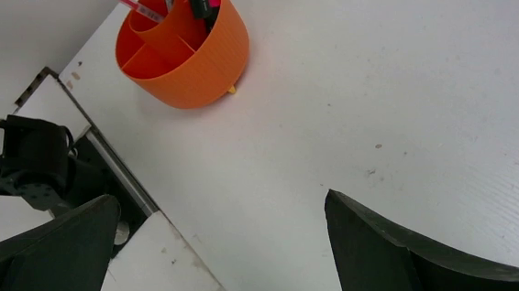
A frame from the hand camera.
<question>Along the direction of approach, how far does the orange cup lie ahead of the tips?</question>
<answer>8.9 inches</answer>
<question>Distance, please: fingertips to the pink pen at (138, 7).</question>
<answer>12.5 inches</answer>
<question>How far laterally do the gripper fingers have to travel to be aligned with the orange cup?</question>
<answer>left 1.6 inches</answer>
